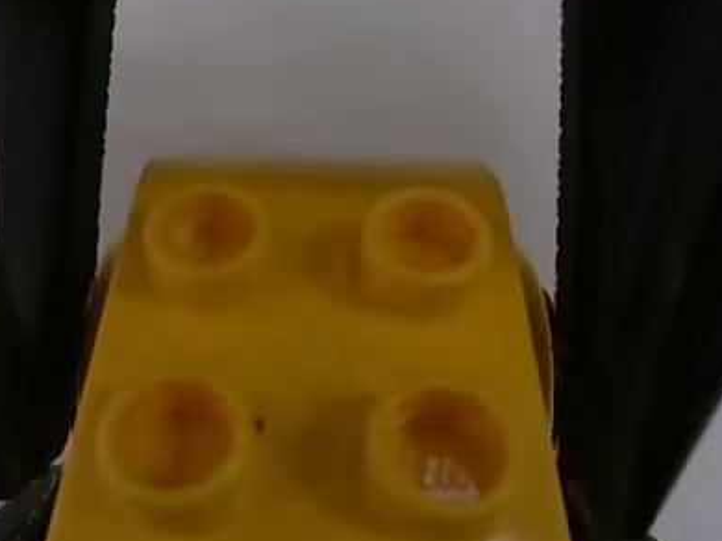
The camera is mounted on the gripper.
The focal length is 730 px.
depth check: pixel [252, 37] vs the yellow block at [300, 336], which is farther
Pixel [252, 37] is the farther one.
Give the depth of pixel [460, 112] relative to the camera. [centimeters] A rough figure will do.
Pixel [460, 112] sits about 15 centimeters away.
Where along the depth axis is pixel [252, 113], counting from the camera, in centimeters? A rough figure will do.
It's 15 centimeters away.
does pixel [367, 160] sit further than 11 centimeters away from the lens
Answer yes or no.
Yes
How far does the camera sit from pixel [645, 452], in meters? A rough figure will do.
Roughly 0.07 meters.
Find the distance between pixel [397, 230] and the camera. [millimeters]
Maybe 64 millimeters.
